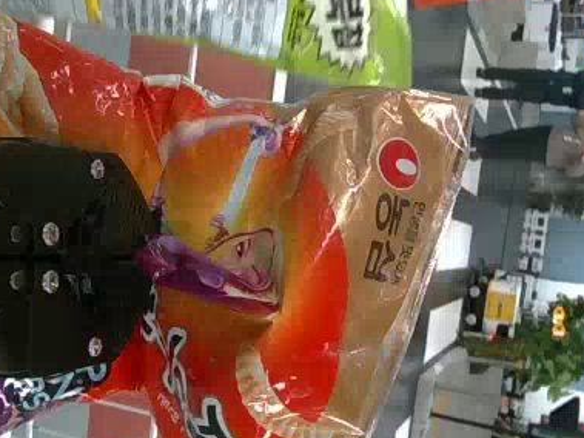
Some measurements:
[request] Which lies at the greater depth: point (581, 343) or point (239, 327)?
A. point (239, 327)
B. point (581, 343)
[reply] B
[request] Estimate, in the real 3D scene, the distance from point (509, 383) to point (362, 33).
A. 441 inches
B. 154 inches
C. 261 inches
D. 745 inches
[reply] C
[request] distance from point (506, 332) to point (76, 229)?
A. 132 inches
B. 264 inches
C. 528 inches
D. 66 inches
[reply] B
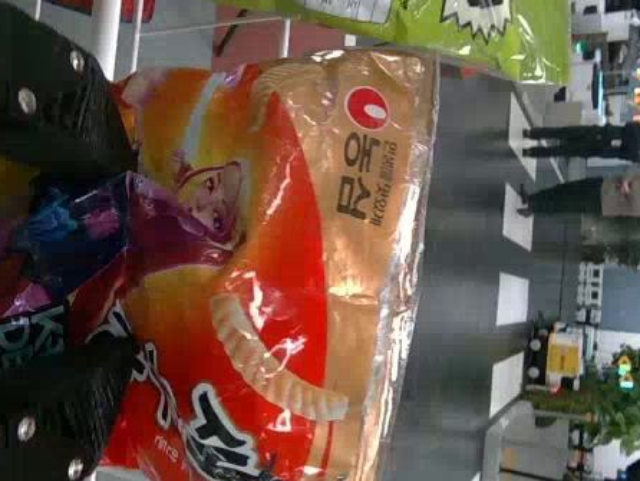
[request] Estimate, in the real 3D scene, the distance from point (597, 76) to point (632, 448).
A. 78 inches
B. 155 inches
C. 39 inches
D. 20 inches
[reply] B
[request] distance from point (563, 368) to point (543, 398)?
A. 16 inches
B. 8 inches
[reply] A
